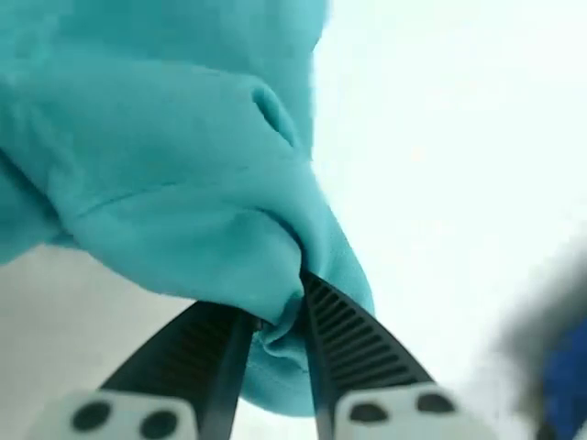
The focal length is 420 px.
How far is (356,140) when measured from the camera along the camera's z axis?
16.3cm

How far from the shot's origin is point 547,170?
166 mm

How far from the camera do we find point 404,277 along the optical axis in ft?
0.570

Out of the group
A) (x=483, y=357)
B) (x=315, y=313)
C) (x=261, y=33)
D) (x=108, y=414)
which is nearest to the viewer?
(x=108, y=414)

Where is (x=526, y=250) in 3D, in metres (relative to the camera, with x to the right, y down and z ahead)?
(0.098, 0.015, 0.173)

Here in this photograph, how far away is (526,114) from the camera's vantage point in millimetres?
162

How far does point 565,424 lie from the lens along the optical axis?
157mm

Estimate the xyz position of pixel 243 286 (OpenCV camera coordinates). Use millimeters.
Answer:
(-13, 20, 117)

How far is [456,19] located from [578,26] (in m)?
0.047

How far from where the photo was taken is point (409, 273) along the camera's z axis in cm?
17.4

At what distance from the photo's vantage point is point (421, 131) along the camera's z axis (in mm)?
162

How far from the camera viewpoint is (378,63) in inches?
6.19

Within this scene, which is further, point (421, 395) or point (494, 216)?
point (494, 216)

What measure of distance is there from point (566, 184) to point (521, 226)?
0.078ft

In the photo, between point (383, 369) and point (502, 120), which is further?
point (502, 120)

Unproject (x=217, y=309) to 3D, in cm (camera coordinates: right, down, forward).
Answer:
(-1.9, 2.5, 11.1)

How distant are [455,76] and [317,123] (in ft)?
0.179

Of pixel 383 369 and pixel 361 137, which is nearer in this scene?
pixel 383 369

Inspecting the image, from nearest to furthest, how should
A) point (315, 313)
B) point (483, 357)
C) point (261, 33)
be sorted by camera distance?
point (315, 313), point (261, 33), point (483, 357)

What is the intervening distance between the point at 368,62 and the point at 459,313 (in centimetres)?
11.0

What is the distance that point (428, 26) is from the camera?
0.508ft

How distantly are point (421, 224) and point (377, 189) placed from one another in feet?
0.077

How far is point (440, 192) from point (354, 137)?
4.1cm
